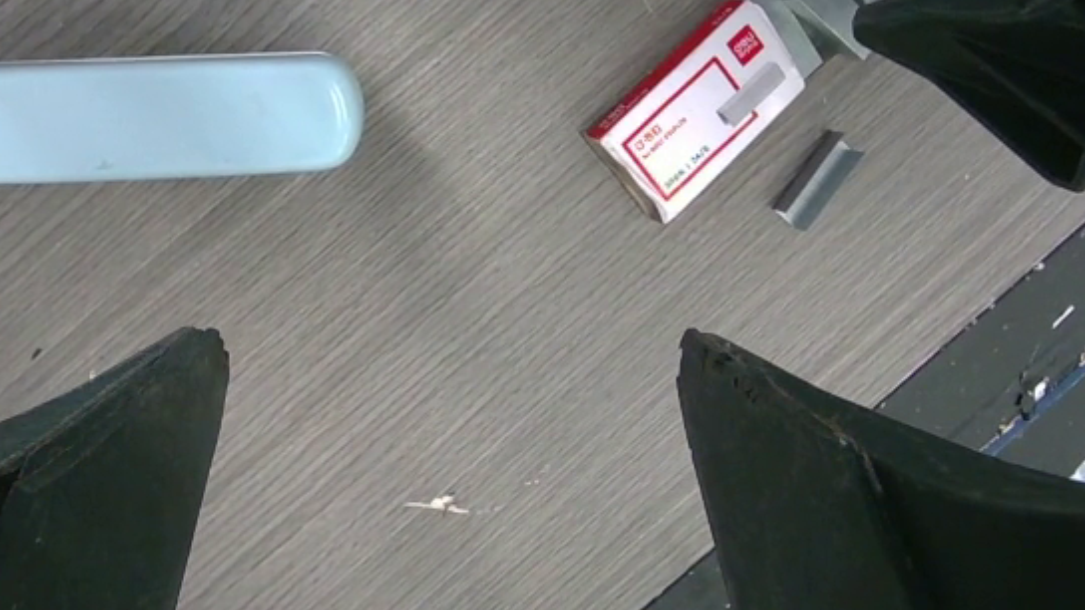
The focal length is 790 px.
1. Longest side of the red-and-white box — how long? In metres, please.
About 0.070 m.
2. Width across the red-and-white box, please. In metres, please.
About 0.041 m.
3. How far is the red-and-white box from me, looking through this camera? In metres, please.
About 0.256 m.
